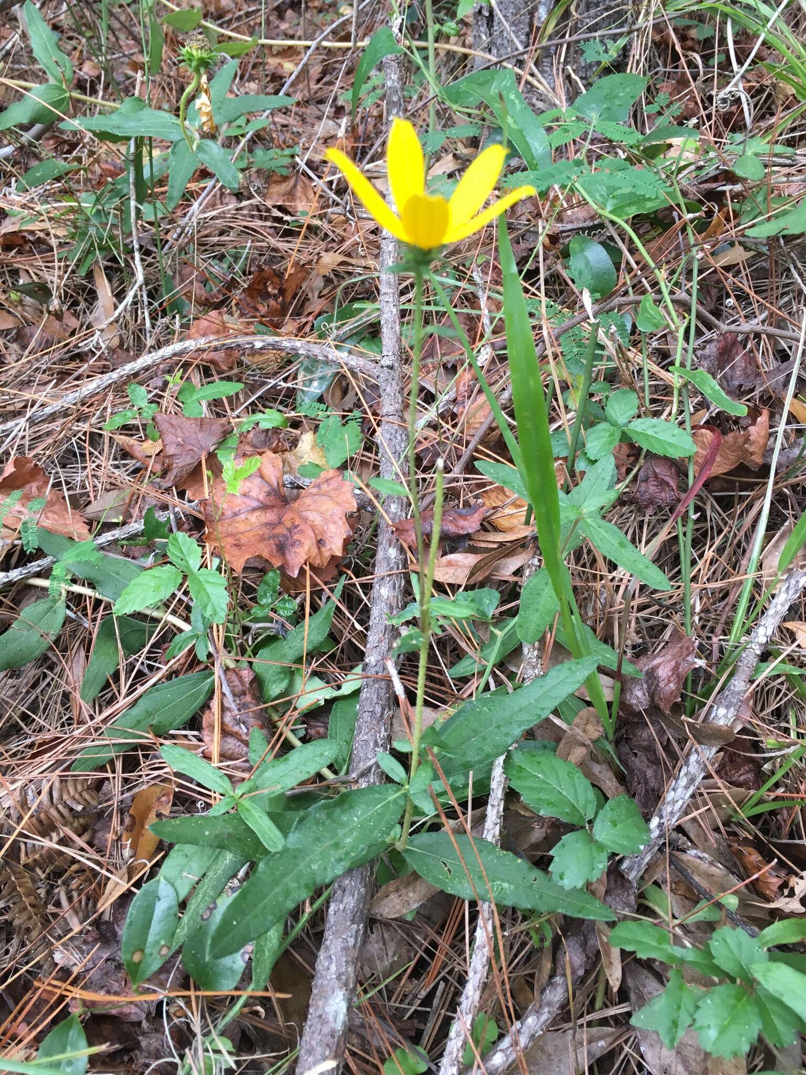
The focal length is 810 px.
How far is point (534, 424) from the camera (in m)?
0.27
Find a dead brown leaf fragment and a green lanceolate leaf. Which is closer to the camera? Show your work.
Dead brown leaf fragment: pixel (280, 519), depth ≈ 42.6 cm
Green lanceolate leaf: pixel (498, 875), depth ≈ 29.4 cm
Comparison: 29.4 < 42.6
Closer to the camera: green lanceolate leaf
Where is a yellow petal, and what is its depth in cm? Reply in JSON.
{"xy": [405, 164], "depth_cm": 24.2}
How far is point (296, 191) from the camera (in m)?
0.63
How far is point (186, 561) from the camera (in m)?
0.37
